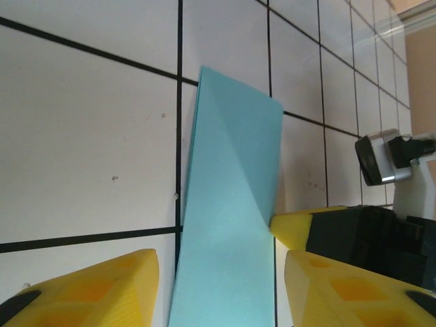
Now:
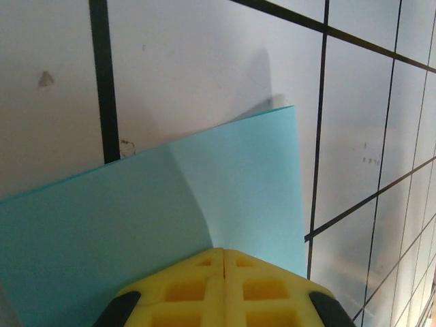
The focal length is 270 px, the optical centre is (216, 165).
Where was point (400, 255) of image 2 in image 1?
hidden
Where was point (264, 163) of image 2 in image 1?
[240, 165]
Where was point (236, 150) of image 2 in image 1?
[226, 154]
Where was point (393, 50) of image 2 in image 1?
[322, 122]
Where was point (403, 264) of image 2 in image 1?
hidden
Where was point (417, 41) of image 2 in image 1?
[342, 119]
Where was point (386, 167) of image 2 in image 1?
[332, 195]
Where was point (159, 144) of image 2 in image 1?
[194, 144]
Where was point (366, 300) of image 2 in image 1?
hidden
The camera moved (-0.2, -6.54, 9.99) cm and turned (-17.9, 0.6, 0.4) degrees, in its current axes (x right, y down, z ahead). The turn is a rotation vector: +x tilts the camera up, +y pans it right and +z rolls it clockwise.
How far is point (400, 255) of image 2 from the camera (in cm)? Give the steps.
Match in image 1: hidden, so can't triangulate
Depth by eye ≈ 29.4 cm
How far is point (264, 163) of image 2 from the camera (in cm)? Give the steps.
Match in image 1: (240, 165)
Lens distortion: small
With the camera's turn undone = (240, 165) rotated by (17.9, -0.6, -0.4) degrees = (238, 78)
Parallax in y = 78 − 163 = -85 px
Pixels from centre = 78 − 165 = -87 px
Depth = (focal length × move down − pixels from centre × move ahead) ÷ parallax = (270 × (-6.54) − (-87) × 9.99) ÷ (-85) = (-1765.8 − (-869.13)) ÷ (-85) = -896.67 ÷ (-85) = 10.5 cm
